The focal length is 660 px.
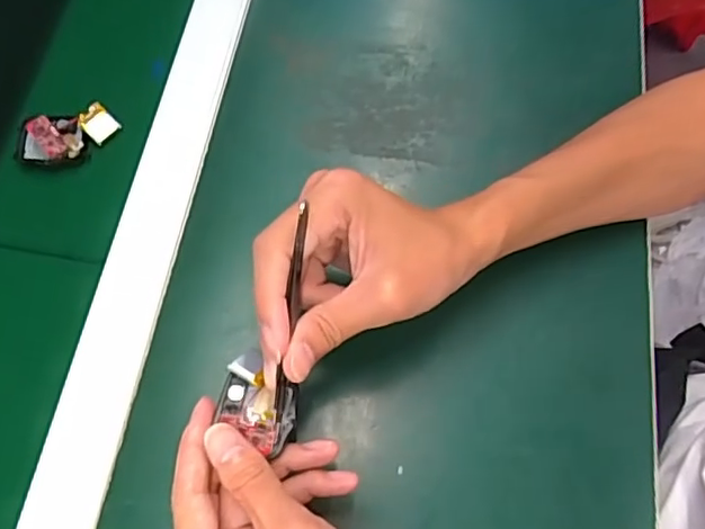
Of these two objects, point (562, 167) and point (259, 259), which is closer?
point (259, 259)

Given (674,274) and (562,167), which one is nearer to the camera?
(562,167)

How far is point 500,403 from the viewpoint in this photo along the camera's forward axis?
1.263ft

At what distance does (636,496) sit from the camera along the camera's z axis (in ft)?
1.170

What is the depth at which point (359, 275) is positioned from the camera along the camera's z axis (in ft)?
1.062

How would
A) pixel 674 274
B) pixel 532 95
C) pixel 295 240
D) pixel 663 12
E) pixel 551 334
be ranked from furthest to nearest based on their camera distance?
pixel 663 12 > pixel 674 274 > pixel 532 95 > pixel 551 334 > pixel 295 240

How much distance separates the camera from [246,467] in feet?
0.994

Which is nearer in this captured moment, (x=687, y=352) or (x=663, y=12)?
(x=687, y=352)

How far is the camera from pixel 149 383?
1.248 feet

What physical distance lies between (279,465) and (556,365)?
175mm

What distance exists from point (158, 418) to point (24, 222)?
0.532ft

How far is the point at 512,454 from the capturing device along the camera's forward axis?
372mm

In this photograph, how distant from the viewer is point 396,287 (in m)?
0.313

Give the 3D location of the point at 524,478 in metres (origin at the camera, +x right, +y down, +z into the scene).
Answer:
(0.096, 0.119, 0.367)

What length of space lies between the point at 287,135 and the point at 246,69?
0.058 m

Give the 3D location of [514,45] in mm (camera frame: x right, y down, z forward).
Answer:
(119, -161, 483)

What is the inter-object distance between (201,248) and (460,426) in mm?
192

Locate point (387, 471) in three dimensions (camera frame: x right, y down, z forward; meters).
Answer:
(0.020, 0.115, 0.368)

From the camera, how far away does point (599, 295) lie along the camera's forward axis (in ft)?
1.337

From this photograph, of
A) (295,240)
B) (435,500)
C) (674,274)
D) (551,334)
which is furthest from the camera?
(674,274)

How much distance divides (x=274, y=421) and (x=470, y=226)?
140mm

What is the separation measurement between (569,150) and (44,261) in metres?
0.330

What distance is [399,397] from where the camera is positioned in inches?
15.53
